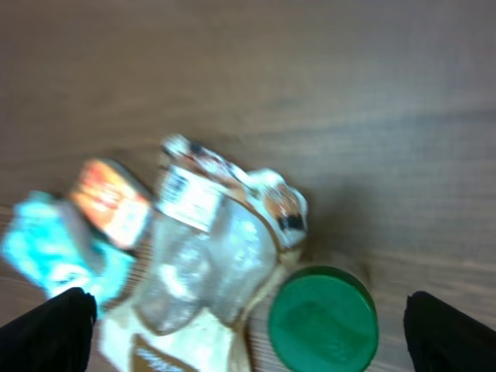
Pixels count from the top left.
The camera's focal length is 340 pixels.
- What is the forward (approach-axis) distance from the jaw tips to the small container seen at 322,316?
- 7.6 cm
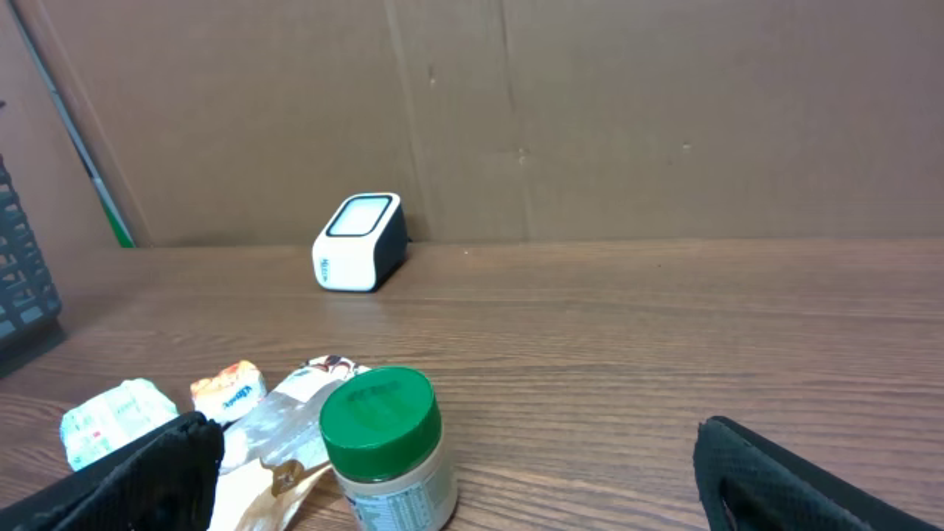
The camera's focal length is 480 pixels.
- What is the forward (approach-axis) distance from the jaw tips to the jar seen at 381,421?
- 12.5 cm
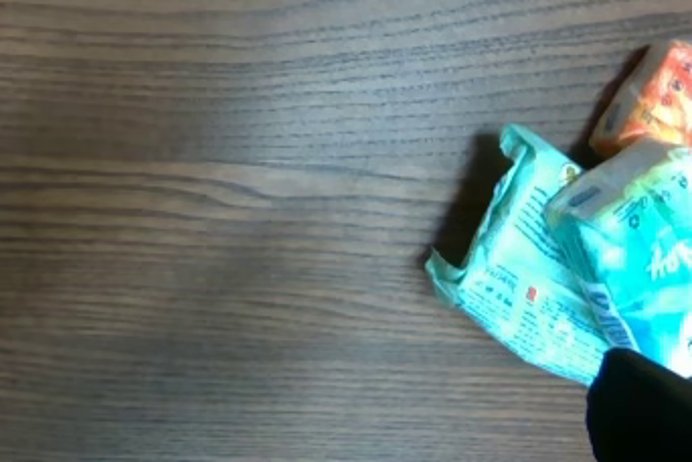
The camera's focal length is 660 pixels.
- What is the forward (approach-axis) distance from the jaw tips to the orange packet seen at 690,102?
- 16.2 cm
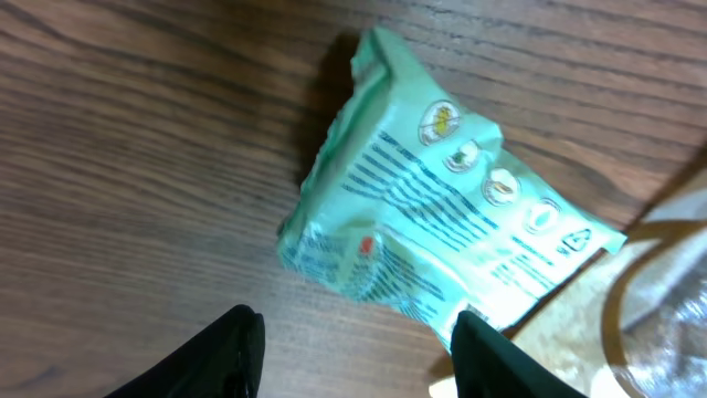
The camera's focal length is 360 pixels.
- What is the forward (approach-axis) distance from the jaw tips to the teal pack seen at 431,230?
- 2.8 cm
